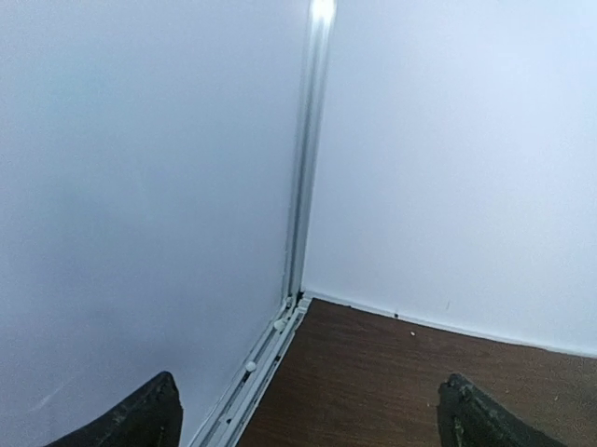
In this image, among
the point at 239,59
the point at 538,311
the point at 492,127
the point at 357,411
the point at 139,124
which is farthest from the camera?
the point at 538,311

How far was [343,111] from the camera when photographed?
1.599ft

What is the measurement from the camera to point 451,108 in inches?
16.89

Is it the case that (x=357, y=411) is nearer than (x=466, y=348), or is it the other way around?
(x=357, y=411)

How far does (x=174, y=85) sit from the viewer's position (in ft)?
0.62

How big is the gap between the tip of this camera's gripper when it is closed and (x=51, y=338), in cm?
15.7

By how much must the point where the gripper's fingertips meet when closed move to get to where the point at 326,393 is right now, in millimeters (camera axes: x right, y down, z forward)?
(27, 176, 314)

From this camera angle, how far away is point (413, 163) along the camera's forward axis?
485 millimetres

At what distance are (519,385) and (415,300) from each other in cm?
26.4

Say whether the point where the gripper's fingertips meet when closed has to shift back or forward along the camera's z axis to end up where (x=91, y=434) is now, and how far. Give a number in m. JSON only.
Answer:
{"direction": "back", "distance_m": 0.041}

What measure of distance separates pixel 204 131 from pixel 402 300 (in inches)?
19.39

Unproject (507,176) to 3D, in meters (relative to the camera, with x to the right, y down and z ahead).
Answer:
(0.329, -0.092, 0.437)

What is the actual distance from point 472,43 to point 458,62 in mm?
41

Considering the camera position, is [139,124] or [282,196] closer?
[139,124]

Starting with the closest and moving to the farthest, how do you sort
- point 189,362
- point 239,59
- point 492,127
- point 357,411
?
1. point 239,59
2. point 189,362
3. point 357,411
4. point 492,127

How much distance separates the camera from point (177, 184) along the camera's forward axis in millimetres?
229

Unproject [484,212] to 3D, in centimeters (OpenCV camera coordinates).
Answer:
(30.2, -3.4, 47.4)

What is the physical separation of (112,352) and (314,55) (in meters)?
0.46

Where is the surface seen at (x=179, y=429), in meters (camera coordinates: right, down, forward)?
(-0.045, 0.070, 0.091)

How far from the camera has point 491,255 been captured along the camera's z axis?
1.630 ft

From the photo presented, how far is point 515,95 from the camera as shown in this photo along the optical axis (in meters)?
0.38

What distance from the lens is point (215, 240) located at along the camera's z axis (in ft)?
1.02

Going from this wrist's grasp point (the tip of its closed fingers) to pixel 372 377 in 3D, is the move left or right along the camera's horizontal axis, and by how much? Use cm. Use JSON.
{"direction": "right", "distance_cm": 10.0}

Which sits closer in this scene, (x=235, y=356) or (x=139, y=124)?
(x=139, y=124)

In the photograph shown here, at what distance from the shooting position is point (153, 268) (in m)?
0.22

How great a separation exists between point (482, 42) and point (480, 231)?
31.5 centimetres

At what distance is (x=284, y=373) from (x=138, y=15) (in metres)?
0.45
